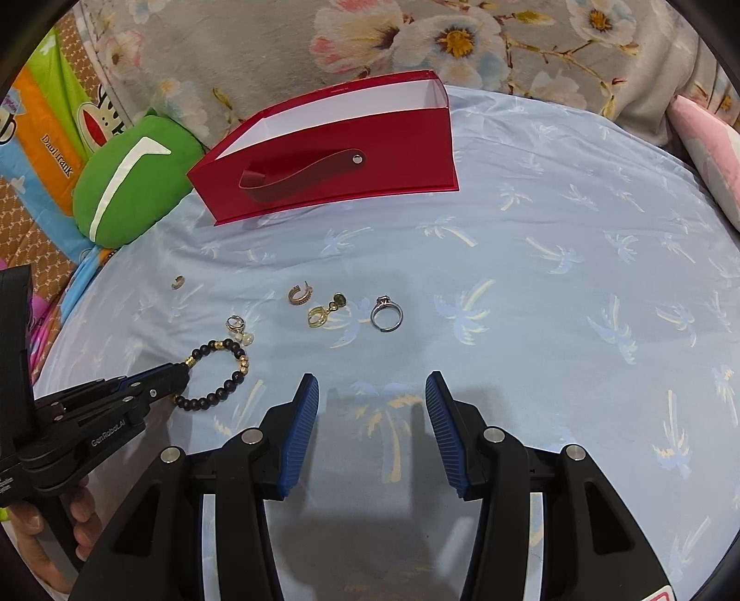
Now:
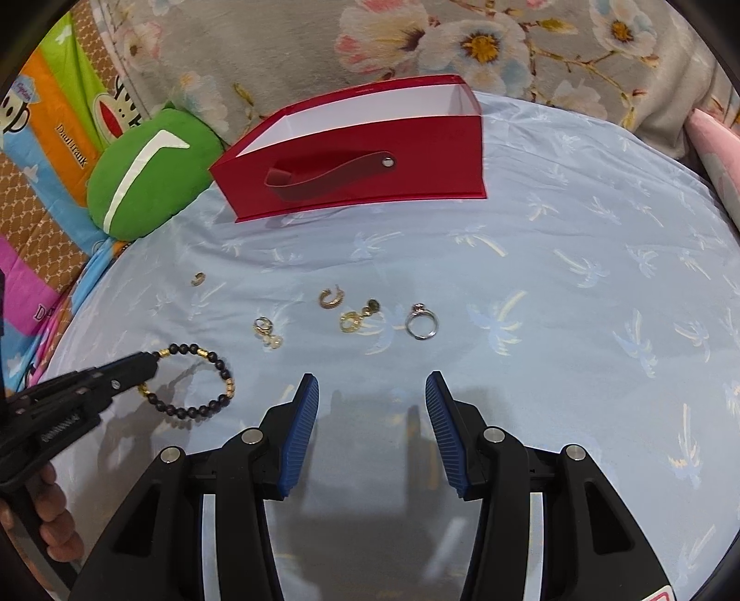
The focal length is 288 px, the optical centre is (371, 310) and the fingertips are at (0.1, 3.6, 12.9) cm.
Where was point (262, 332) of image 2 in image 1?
[234, 330]
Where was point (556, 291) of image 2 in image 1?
[526, 278]
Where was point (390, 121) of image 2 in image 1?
[360, 118]
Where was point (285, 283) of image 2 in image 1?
[258, 282]
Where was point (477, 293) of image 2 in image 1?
[445, 284]
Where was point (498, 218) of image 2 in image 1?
[469, 209]
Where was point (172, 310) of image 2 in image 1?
[154, 314]
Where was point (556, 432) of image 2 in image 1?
[528, 422]
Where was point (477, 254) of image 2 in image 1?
[446, 245]
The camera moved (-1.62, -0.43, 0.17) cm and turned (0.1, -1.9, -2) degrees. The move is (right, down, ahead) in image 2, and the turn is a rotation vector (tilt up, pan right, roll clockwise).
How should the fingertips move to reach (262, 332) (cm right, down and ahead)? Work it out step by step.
Match in image 1: (234, 330)
Lens distortion: too large to triangulate
Estimated depth ≈ 20.1 cm
Right of the camera ≈ -8.1 cm
Down from the camera ≈ 1.6 cm
From the fingertips = (right, down, depth) − fingertips = (-8.1, 1.6, 20.1) − (0.1, 3.6, 12.9) = (-8.2, -2.0, 7.2) cm
If I closed now, would that point be between the fingertips? no
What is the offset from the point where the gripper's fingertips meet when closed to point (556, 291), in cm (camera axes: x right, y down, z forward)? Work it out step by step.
Match in image 1: (526, 278)
Lens distortion: too large to triangulate
Estimated depth ≈ 17.6 cm
Right of the camera ≈ 13.3 cm
Down from the camera ≈ -1.4 cm
From the fingertips = (right, down, depth) − fingertips = (13.3, -1.4, 17.6) − (0.1, 3.6, 12.9) = (13.2, -5.0, 4.7) cm
If I closed now, would that point be between the fingertips? no
